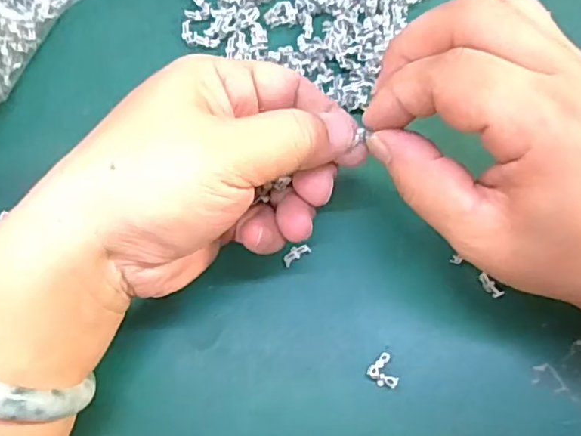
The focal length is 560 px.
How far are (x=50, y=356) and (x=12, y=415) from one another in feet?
0.069

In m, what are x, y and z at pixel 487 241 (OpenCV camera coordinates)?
(0.066, 0.009, 0.189)

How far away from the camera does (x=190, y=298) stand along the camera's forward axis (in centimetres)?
24.4

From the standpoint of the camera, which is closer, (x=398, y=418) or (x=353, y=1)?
(x=398, y=418)

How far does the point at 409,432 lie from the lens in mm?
226

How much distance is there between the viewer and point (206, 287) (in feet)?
0.808

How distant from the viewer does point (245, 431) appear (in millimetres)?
228

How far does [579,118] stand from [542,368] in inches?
4.80

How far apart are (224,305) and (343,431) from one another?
75 mm

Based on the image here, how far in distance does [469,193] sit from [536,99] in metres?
0.038

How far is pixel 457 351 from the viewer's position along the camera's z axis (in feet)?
0.784

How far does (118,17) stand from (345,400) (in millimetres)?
219

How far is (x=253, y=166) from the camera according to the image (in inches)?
7.26

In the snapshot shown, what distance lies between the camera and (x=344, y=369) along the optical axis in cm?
23.6

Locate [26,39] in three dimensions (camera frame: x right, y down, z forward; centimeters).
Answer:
(-12.7, -8.4, 28.1)

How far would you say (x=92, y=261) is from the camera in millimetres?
177

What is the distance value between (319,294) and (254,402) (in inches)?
2.17

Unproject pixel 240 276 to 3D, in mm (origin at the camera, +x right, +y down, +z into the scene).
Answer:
(-22, 28, 249)

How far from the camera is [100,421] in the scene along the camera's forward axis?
0.226m
